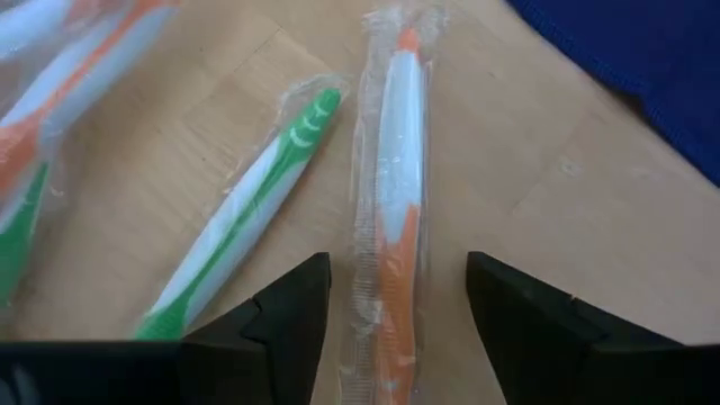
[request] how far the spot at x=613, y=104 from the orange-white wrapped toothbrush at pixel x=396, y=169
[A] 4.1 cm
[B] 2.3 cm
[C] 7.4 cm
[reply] [C]
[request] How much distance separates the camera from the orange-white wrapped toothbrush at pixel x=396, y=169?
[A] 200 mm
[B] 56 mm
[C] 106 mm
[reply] [C]
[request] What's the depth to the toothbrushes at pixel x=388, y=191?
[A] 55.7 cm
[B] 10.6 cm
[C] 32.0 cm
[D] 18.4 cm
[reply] [B]
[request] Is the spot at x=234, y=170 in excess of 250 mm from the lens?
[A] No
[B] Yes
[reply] [A]
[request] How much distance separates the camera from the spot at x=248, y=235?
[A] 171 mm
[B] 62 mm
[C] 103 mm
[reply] [C]
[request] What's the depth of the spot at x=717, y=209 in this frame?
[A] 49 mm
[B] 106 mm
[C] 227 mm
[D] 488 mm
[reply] [B]
